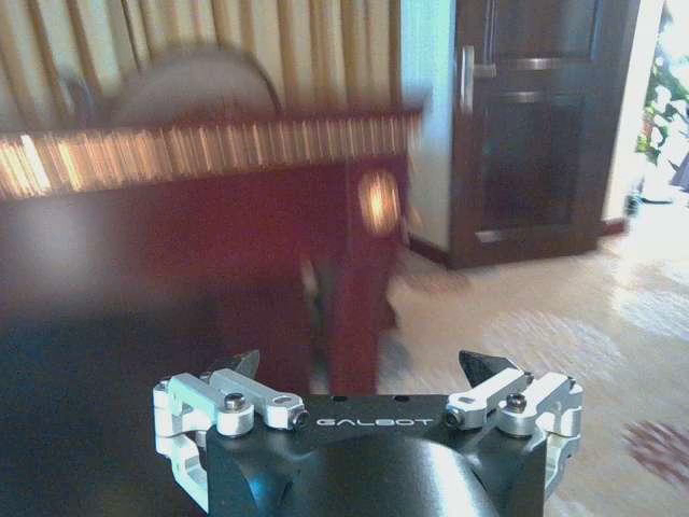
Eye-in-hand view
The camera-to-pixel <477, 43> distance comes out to 1.65 m.
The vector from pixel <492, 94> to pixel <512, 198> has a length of 0.47 m.
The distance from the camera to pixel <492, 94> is 1.72 m.
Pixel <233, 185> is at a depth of 0.38 m.
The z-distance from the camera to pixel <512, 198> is 1.91 m.
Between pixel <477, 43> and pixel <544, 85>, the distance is 0.35 m.
